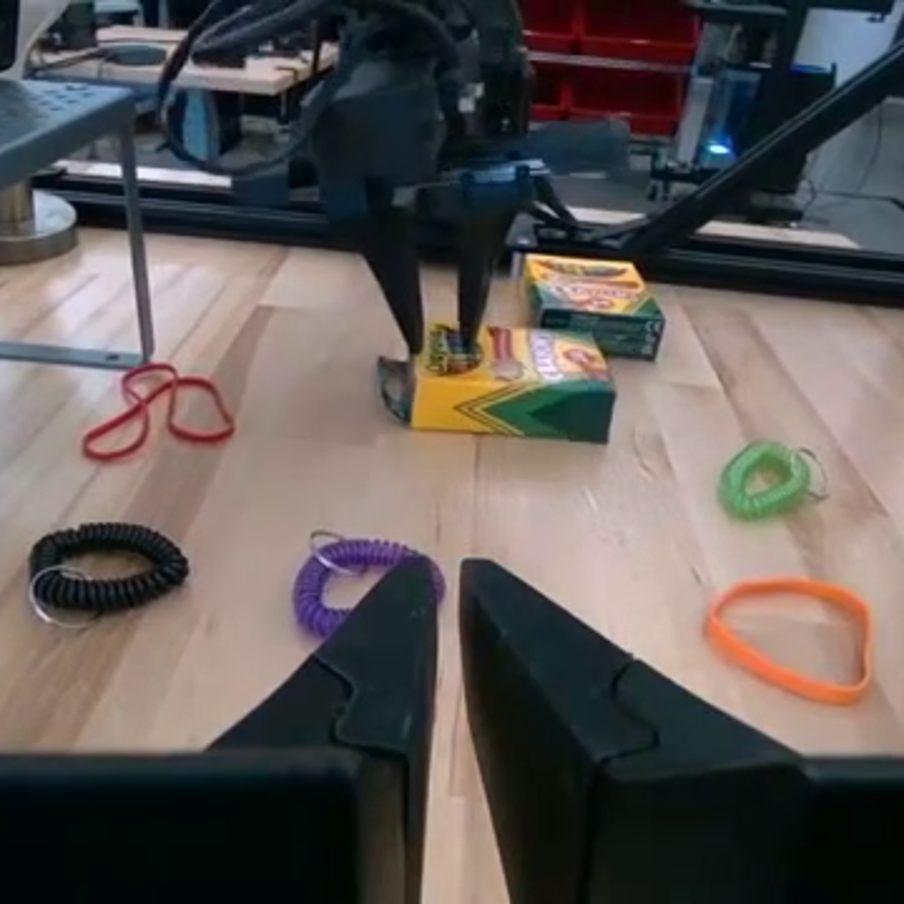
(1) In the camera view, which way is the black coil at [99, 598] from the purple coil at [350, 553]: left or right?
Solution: left
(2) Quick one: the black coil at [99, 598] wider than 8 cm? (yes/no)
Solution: No.
